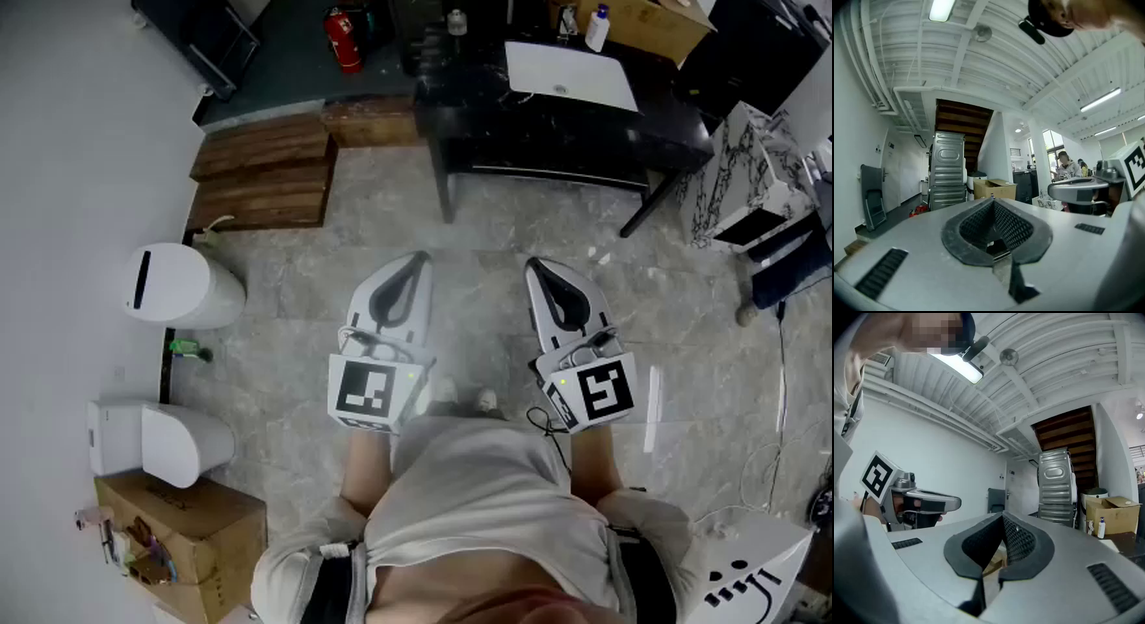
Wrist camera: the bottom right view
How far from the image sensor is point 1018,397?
132.4cm

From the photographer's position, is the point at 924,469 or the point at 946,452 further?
the point at 946,452

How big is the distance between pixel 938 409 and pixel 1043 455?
6.443ft

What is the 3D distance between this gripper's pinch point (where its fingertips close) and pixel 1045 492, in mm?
1354

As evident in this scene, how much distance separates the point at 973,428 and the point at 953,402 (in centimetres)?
65.1

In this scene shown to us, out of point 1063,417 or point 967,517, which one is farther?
point 967,517

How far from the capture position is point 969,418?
203.0cm

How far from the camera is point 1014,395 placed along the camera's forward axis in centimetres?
131.7

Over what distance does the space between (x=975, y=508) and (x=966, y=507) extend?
23.9 cm

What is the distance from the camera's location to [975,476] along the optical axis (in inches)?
87.52

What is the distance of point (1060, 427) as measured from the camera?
1482 millimetres

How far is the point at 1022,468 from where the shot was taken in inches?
146.27

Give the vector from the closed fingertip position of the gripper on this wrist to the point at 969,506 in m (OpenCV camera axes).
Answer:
(-0.464, 0.805, 1.890)

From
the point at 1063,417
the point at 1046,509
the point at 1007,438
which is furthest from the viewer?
the point at 1007,438

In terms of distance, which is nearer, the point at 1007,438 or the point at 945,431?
the point at 945,431

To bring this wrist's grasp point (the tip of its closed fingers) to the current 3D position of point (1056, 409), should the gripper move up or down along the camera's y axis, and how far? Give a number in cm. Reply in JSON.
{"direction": "up", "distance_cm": 104.3}

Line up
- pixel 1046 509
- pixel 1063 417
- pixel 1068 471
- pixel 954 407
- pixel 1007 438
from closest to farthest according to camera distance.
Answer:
pixel 1068 471
pixel 1046 509
pixel 1063 417
pixel 954 407
pixel 1007 438

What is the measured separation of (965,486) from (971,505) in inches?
18.51

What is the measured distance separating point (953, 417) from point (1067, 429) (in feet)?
7.348

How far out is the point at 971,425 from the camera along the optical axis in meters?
1.777

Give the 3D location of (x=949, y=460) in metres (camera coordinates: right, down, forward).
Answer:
(-0.841, -0.158, 1.885)

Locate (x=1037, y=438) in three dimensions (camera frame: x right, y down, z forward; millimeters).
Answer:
(1060, -684, 1832)

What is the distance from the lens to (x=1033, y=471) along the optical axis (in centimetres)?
445.1

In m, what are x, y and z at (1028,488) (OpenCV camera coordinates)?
(1.762, 0.907, 3.863)

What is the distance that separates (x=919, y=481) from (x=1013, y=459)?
9.679ft

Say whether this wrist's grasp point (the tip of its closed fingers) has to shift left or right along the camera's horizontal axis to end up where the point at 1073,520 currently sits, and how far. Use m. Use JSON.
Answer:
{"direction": "right", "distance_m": 1.021}

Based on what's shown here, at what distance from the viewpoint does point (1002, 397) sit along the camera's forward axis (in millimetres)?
1395
